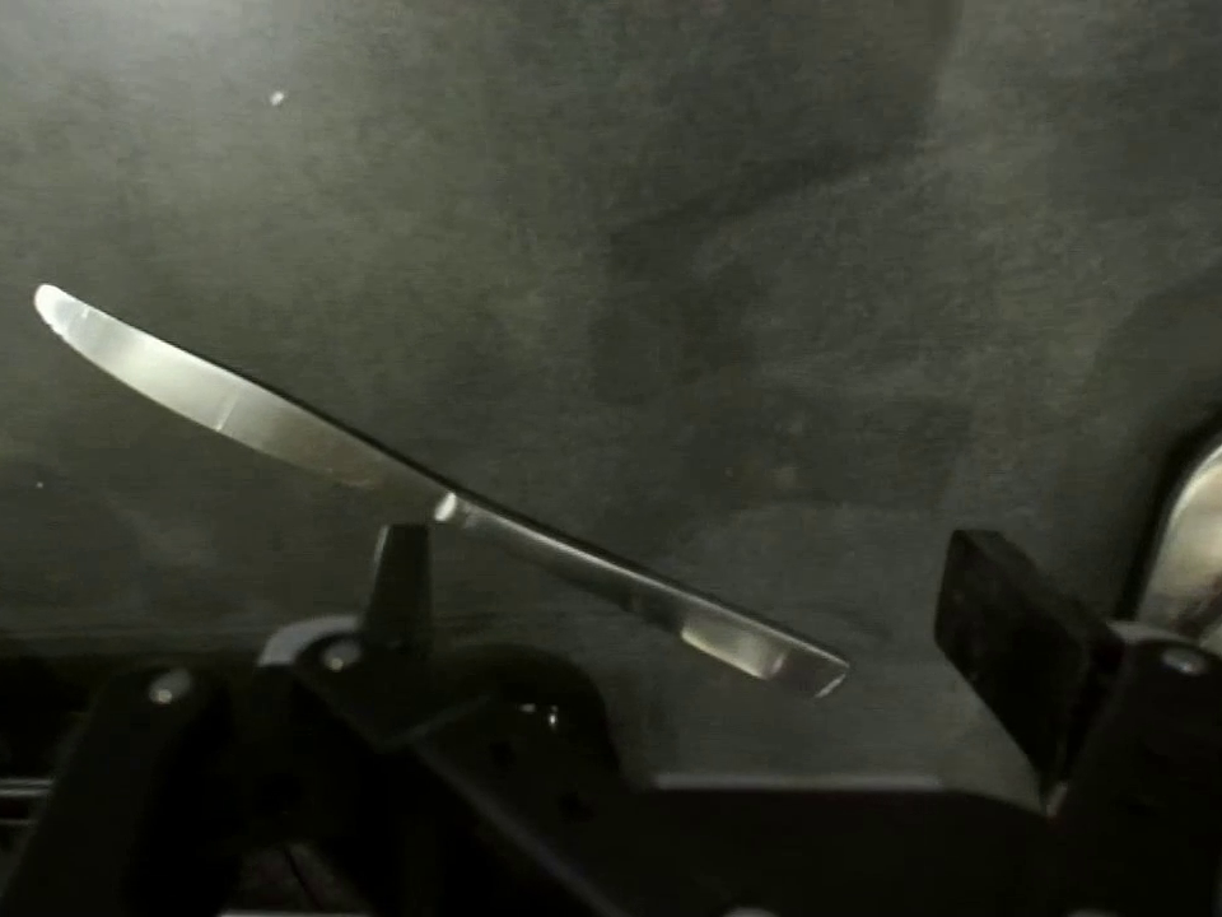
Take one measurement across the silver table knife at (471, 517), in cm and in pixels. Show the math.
True size ≈ 22.2 cm
Endpoints: (38, 314), (834, 688)
Size in pixels = √((834 - 38)² + (688 - 314)²) = 879 px
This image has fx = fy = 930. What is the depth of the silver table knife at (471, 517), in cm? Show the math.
Distance = focal length · true size / size in pixels = 930 · 22.2 / 879 = 23.5 cm
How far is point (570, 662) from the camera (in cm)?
26.0
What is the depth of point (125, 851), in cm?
8.2
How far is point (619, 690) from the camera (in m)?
0.265
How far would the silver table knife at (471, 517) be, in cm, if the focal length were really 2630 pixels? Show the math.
Distance = focal length · true size / size in pixels = 2630 · 22.2 / 879 = 66.4 cm
